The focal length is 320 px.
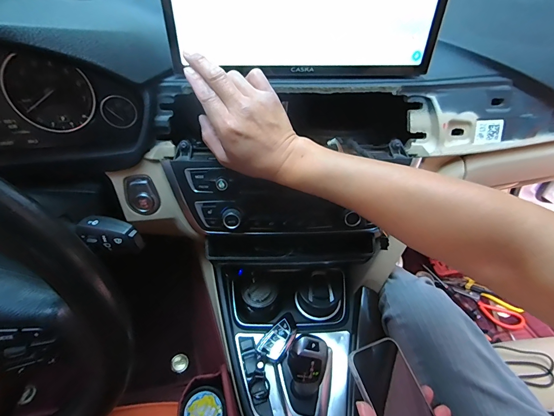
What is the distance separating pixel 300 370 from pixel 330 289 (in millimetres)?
166

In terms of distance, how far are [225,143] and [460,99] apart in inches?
12.58

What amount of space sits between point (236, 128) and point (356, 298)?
14.59 inches

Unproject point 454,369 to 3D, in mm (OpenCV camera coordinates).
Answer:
(240, 217, 431)

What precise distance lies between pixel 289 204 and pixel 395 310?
22.7 centimetres

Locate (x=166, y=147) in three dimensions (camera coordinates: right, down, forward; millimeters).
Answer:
(-148, -82, 429)

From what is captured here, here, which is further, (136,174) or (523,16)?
(523,16)

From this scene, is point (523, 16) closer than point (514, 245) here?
No

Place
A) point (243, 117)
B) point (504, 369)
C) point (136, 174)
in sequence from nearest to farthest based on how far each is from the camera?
point (243, 117) → point (136, 174) → point (504, 369)

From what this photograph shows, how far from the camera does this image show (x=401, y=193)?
32.0cm

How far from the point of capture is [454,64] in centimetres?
43.1

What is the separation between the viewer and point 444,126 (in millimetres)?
428

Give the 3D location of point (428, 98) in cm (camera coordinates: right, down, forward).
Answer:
(19.8, -14.3, 41.9)

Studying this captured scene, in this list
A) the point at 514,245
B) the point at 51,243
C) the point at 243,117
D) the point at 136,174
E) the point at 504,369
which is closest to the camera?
the point at 51,243

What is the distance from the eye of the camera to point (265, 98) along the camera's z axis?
364 millimetres

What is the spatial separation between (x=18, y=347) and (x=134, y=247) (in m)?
0.108

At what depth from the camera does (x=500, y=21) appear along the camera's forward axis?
1.557ft

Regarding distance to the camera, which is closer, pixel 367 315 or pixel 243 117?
pixel 243 117

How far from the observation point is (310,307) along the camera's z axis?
0.543 m

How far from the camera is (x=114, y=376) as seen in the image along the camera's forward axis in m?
0.273

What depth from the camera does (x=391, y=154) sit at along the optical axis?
1.434 feet

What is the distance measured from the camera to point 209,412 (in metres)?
0.435
